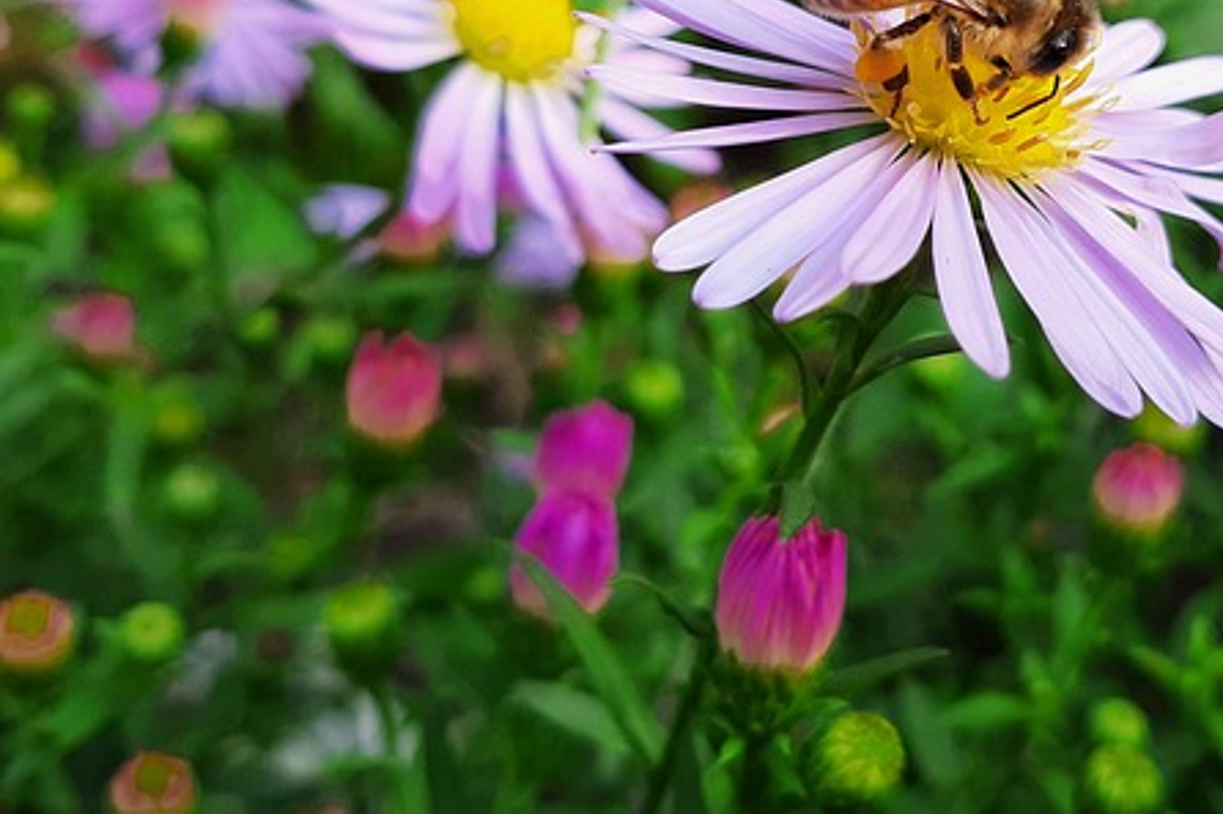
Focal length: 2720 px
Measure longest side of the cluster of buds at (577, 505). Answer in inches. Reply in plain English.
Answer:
Roughly 0.4 inches.
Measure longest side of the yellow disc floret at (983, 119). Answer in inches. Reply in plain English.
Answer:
Roughly 0.4 inches.
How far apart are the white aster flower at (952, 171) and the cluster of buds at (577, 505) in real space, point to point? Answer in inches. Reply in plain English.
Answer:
About 0.9 inches apart.
